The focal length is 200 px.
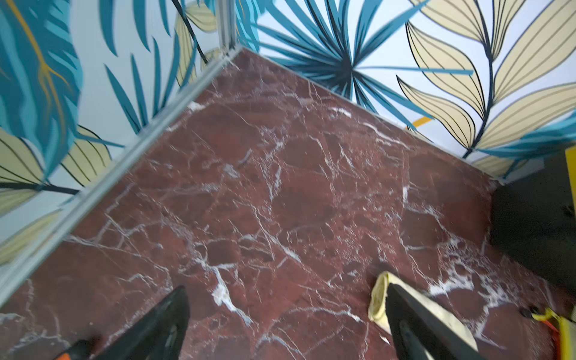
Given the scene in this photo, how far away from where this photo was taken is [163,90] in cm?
42.3

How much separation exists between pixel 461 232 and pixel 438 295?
13.8 centimetres

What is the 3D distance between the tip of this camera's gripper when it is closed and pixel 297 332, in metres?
0.239

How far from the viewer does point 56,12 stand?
0.226 m

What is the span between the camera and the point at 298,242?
1.091ft

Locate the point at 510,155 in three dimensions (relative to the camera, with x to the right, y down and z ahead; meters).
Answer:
(0.516, -0.051, 0.463)

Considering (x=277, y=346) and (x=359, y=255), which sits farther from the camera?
(x=359, y=255)

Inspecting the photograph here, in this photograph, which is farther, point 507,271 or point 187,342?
point 507,271

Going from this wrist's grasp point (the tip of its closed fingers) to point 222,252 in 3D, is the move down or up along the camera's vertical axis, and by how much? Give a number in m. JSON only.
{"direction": "down", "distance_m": 0.054}

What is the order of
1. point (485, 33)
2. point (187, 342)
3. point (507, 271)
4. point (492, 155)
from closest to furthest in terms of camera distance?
point (187, 342) < point (485, 33) < point (507, 271) < point (492, 155)

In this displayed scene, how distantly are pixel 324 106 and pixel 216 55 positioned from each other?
1.056 feet

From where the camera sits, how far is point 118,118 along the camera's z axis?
13.95 inches

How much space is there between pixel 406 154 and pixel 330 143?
0.598 feet

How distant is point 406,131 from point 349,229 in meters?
0.317

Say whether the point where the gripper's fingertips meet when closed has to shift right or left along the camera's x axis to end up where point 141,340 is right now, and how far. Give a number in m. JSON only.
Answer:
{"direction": "left", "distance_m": 0.047}

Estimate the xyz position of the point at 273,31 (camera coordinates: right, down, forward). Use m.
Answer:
(-0.033, -0.329, 0.479)

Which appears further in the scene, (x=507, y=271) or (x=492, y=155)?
(x=492, y=155)

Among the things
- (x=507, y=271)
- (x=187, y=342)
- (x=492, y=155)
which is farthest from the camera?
(x=492, y=155)

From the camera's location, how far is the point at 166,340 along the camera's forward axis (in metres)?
0.079

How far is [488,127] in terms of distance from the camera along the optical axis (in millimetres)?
438

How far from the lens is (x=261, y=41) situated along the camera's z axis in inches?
19.99

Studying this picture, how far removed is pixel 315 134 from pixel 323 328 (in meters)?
0.326

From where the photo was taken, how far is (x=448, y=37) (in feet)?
1.194

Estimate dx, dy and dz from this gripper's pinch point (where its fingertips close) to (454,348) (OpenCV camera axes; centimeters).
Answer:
(5.0, -0.3, -3.5)

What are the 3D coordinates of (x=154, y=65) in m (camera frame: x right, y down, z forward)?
(-0.248, -0.201, 0.378)

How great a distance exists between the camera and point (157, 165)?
13.45 inches

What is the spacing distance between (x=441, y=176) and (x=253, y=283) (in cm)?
45.1
